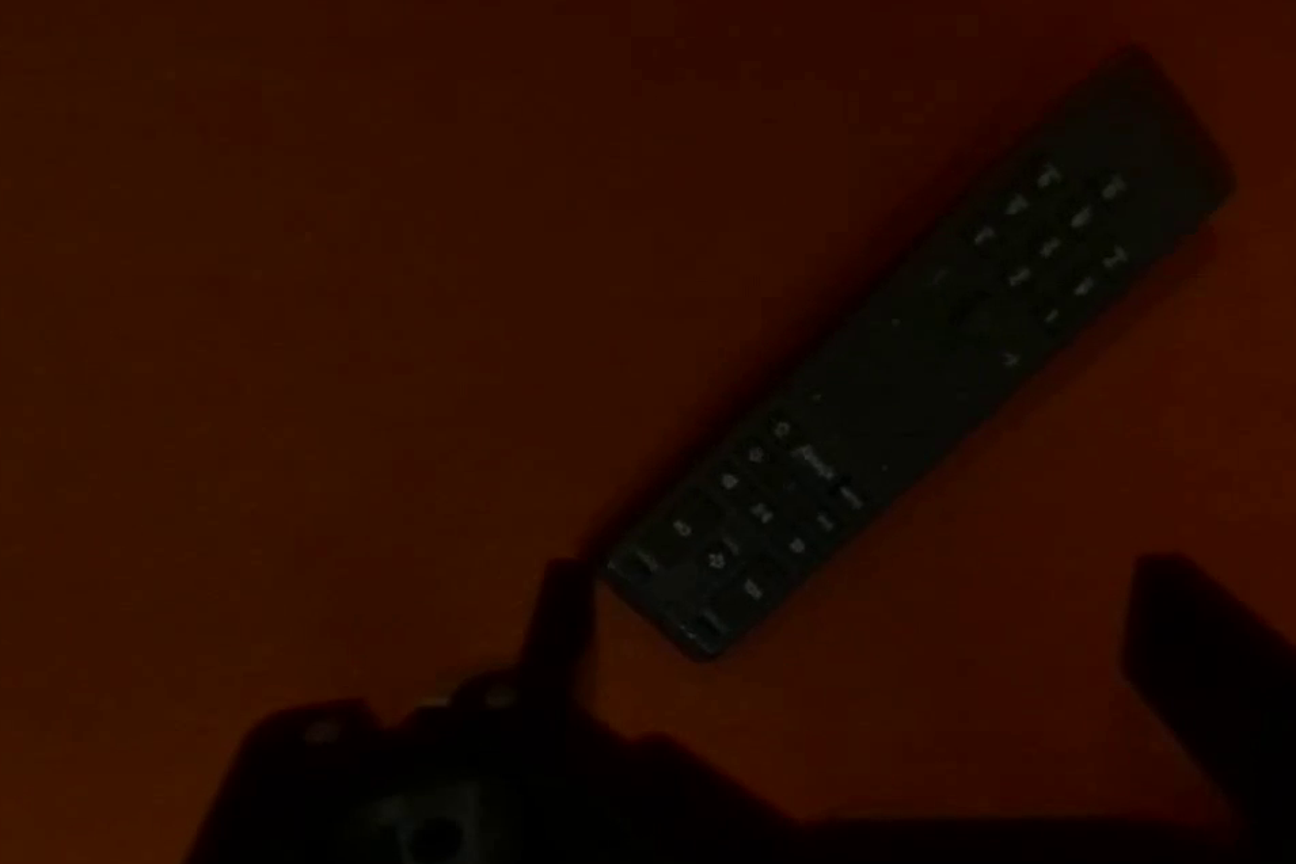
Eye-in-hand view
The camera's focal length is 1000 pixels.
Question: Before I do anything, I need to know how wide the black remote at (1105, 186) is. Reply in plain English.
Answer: Width-wise, the black remote at (1105, 186) comes in at 43 millimetres.

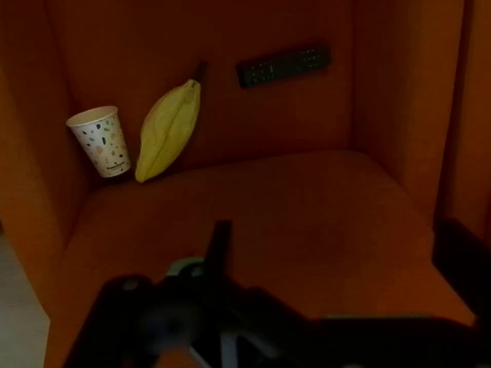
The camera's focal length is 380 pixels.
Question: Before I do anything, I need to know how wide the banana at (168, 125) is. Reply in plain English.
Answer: Width-wise, the banana at (168, 125) comes in at 86 millimetres.

